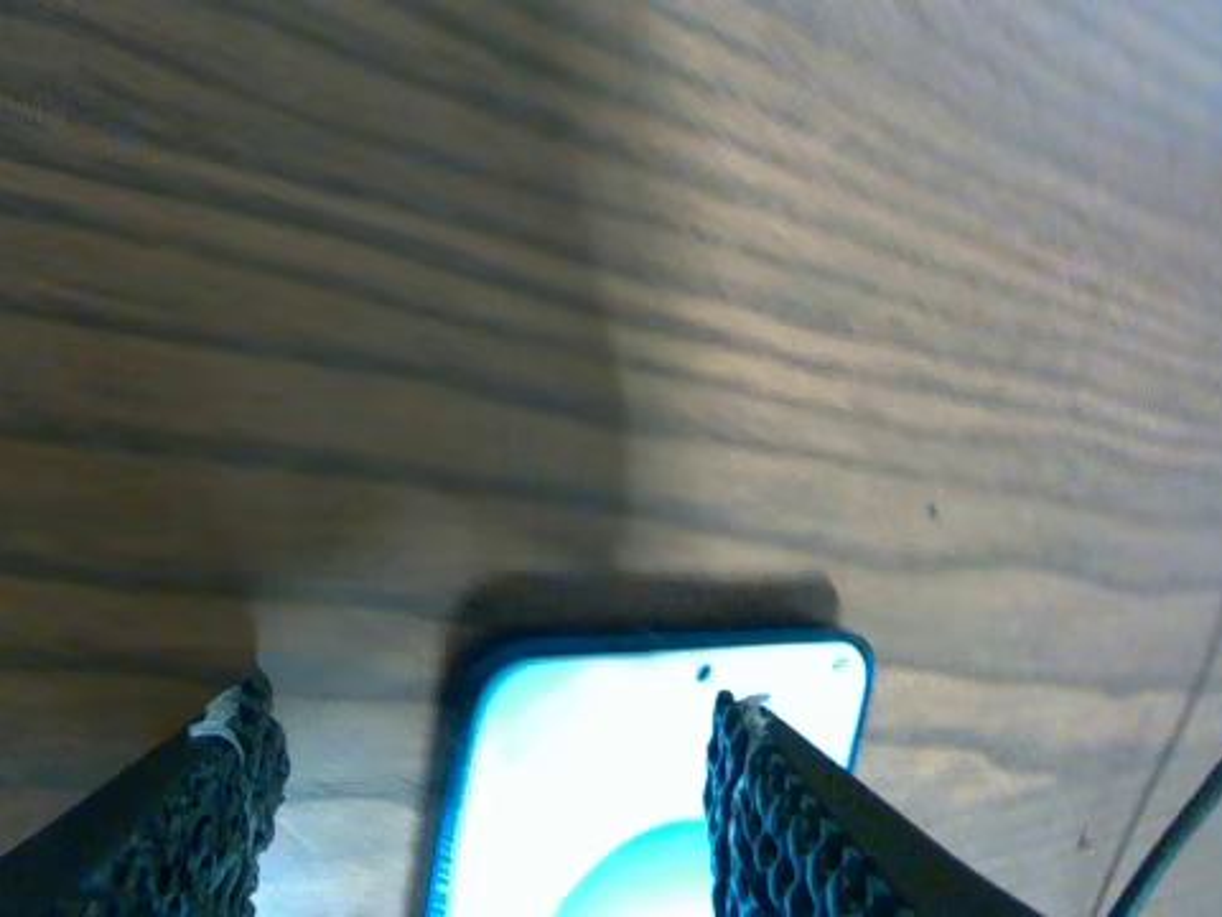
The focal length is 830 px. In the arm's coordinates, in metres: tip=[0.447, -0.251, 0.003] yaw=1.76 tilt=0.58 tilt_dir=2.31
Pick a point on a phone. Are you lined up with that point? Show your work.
Phone: pixel (574, 826)
Where the gripper would land: (436, 705)
Gap right in the picture ≈ 0.018 m
Gap up in the picture ≈ -0.019 m
Picture right, in the arm's axes = (cos(yaw), sin(yaw)) = (cos(1.76), sin(1.76)) = (-0.188, 0.982)
Picture up, in the arm's axes = (-sin(yaw), cos(yaw)) = (-0.982, -0.188)
Move = gap right * picture right + gap up * picture up = 0.018 * (-0.188, 0.982) + (-0.019) * (-0.982, -0.188) = (0.015, 0.021) m
New position = tip + move = (0.447, -0.251) + (0.015, 0.021) = (0.462, -0.230) m
Length of the move = sqrt(0.015^2 + 0.021^2) = 0.026 m
Lined up (within 0.02 m)? 0.026 >= 0.02, so no
